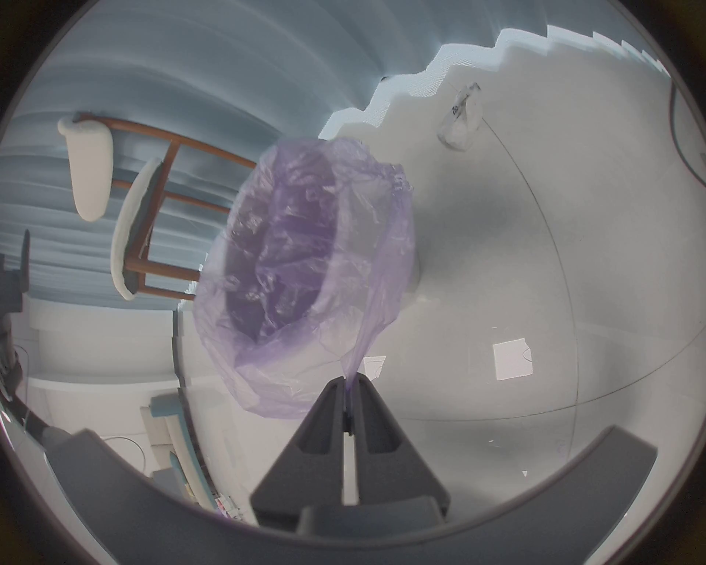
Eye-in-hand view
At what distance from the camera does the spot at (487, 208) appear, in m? Estimated at 0.255 m.
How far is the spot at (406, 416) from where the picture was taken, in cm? It's roughly 29.4 cm from the lens.
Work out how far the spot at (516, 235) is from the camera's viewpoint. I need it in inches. The camera is 8.9 in from the spot at (516, 235).
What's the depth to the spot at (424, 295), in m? Approximately 0.311 m.
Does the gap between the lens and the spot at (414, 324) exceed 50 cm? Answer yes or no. no
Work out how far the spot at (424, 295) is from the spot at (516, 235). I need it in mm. About 177 mm.
